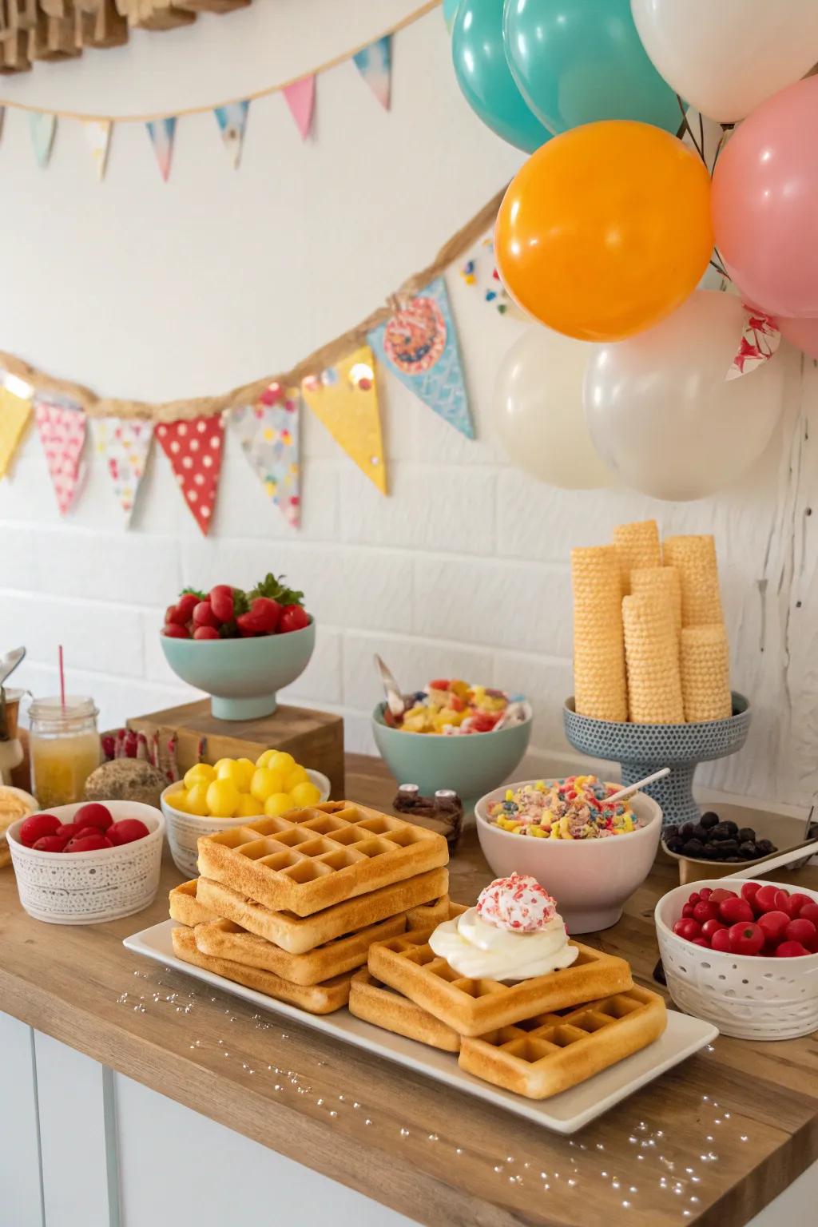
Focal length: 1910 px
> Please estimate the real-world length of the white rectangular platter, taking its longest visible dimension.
approximately 0.4 m
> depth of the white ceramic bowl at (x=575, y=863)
approximately 1.6 m
